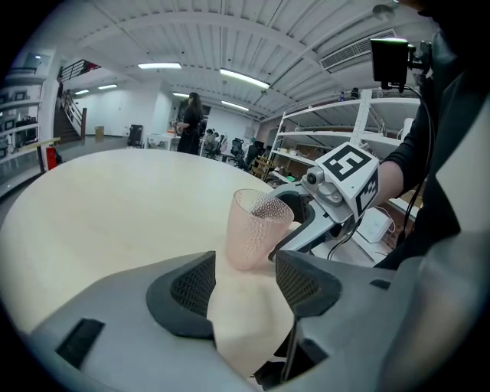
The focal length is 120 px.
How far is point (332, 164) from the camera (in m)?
0.140
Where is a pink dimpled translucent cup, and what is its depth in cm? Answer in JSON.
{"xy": [268, 227], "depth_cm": 12.2}
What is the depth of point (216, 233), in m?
0.212
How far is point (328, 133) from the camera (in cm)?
118.0
